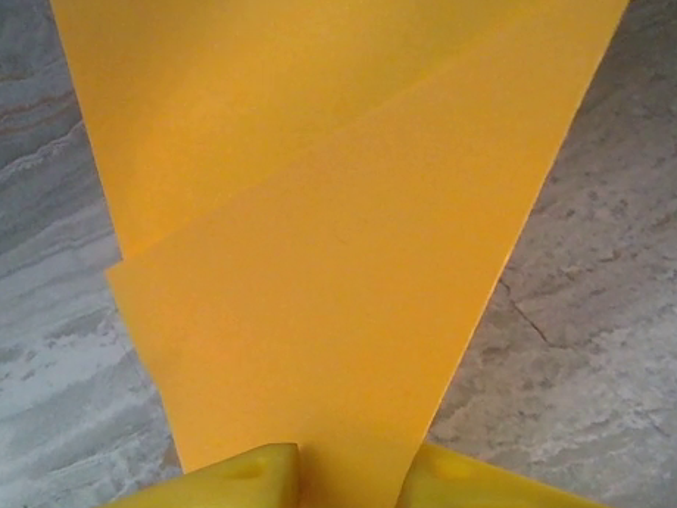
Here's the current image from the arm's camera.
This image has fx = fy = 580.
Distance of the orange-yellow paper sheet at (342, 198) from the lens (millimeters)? 108mm
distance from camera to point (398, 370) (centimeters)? 10.0cm
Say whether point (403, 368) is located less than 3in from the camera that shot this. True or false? false
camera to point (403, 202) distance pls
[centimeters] 10.6cm
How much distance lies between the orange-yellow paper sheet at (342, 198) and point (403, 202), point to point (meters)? 0.012m
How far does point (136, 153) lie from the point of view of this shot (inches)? 4.5in
